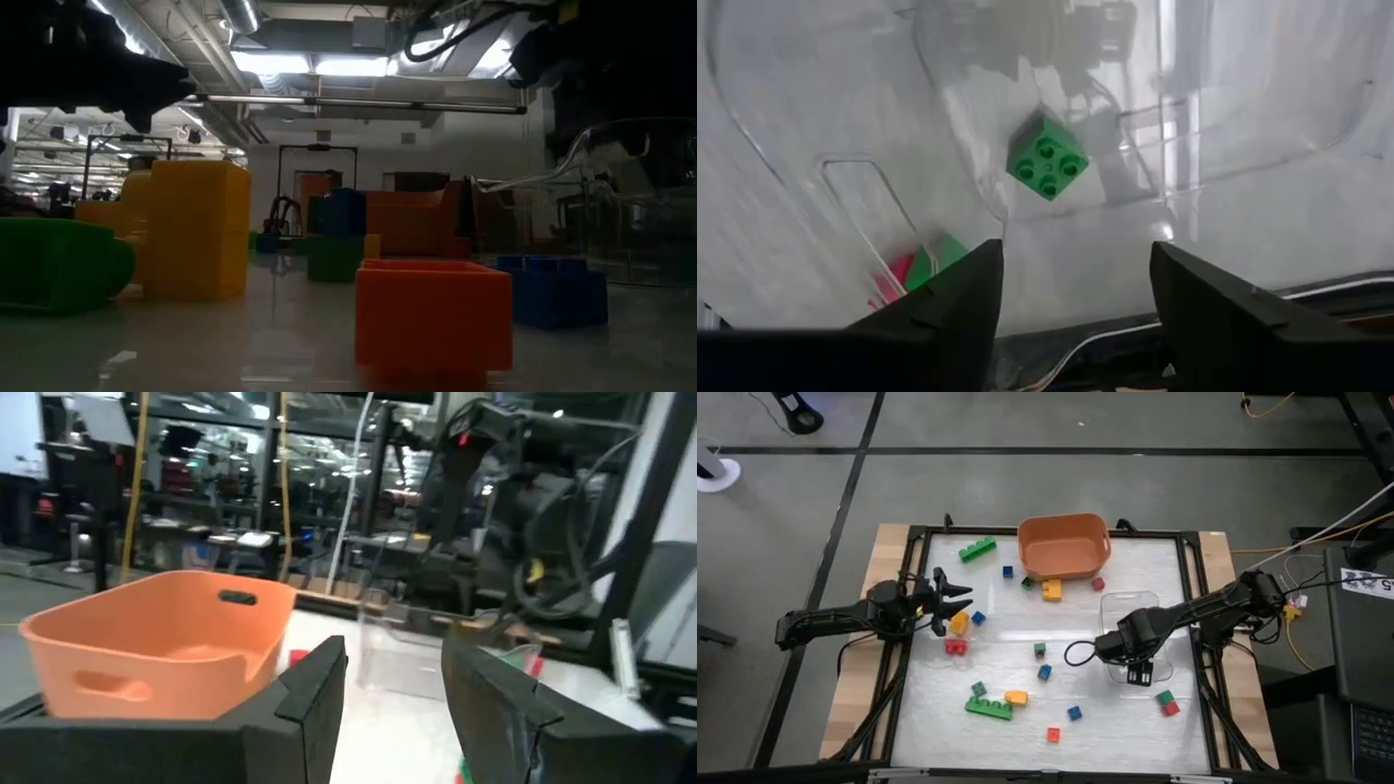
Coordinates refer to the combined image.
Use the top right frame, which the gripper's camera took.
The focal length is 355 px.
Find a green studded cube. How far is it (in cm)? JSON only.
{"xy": [1048, 163], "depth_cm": 19.2}
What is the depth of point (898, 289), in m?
0.272
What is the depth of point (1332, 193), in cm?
23.9
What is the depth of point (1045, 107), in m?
0.196
